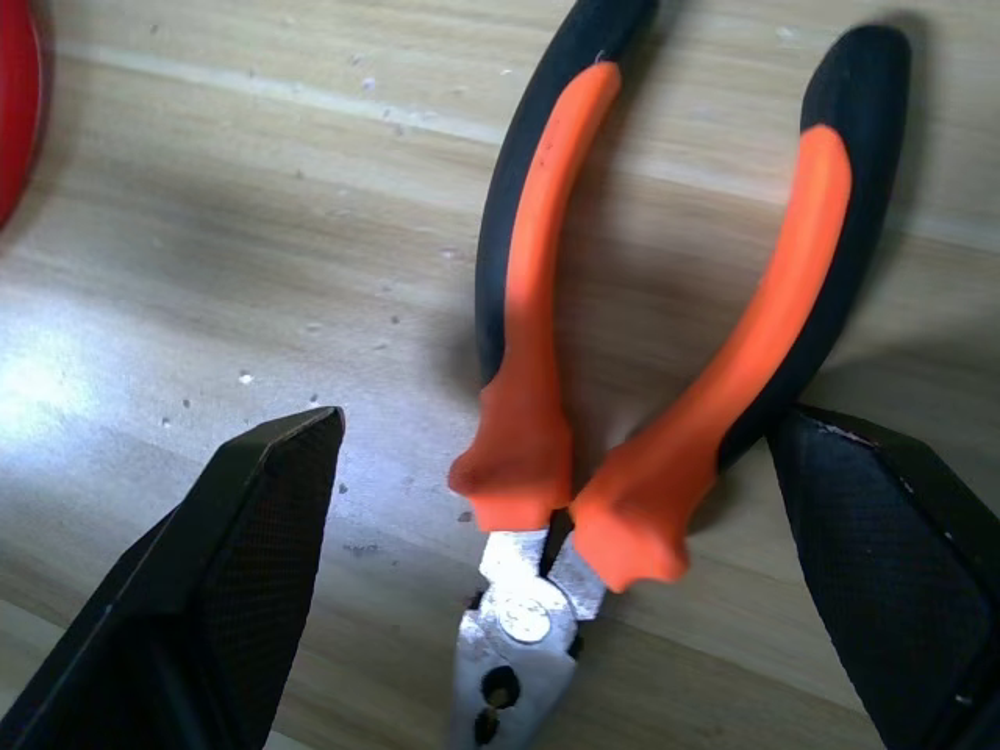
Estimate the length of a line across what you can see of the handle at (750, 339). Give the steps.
Real size ≈ 9.0 cm
Opposite edges: (611, 588), (910, 55)
Apparent size = √((910 − 611)² + (588 − 55)²) = 611 px
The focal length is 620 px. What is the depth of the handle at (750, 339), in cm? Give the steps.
Depth = focal length × real size ÷ apparent size = 620 × 9.0 ÷ 611 = 9.1 cm
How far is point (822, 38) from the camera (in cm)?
9.5
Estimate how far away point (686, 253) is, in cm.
10.3
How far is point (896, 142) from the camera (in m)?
0.087
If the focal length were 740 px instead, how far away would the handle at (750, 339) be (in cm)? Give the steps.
Depth = focal length × real size ÷ apparent size = 740 × 9.0 ÷ 611 = 10.9 cm
